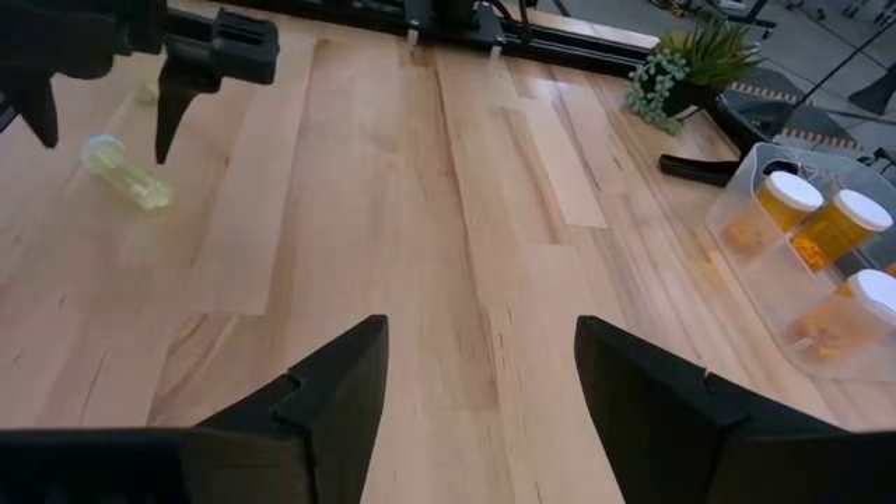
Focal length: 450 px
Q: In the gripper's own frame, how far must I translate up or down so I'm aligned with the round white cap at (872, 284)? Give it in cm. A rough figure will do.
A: You'd move 7 centimeters down.
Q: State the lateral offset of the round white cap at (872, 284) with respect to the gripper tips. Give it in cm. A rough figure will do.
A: Probably 29 centimeters right.
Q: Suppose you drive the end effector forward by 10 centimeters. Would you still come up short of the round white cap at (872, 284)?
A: Yes.
